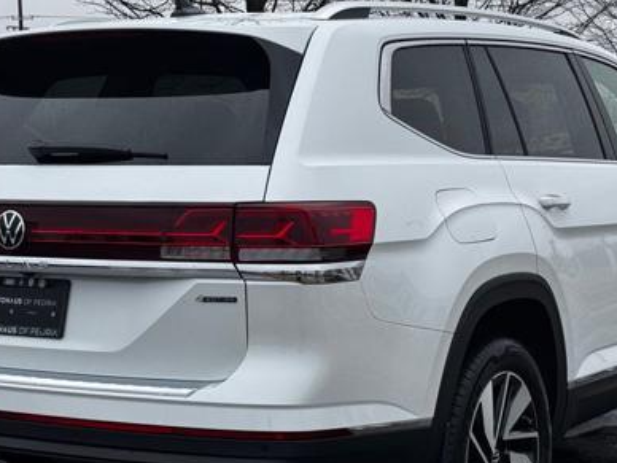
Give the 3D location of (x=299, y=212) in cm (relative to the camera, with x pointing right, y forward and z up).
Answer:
(-2, 343, 5)

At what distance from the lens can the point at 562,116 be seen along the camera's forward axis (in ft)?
16.3

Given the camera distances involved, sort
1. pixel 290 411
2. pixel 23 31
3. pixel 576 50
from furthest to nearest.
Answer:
pixel 576 50, pixel 23 31, pixel 290 411

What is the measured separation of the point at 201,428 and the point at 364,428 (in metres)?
0.45

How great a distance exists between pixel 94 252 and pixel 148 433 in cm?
52

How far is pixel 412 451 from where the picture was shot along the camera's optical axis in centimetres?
367

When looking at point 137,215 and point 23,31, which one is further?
point 23,31

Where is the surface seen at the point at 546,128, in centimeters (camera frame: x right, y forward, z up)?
(87, 479, 38)

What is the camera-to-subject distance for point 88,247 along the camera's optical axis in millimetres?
3590

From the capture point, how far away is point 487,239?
4007 mm

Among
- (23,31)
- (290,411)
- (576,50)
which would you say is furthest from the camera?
(576,50)

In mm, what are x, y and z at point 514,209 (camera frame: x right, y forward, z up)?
(665, 4232, 72)

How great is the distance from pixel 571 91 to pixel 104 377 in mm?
2418

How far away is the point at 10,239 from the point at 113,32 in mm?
704

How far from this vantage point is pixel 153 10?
18676 mm

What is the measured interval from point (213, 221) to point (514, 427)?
4.71 ft

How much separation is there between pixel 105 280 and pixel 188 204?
0.33m

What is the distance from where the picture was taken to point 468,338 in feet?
12.8

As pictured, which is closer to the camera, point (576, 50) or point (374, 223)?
point (374, 223)

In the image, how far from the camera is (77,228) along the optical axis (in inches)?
142

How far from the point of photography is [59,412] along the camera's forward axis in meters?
3.58

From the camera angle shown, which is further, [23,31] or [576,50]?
[576,50]

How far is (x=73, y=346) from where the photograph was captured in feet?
11.9
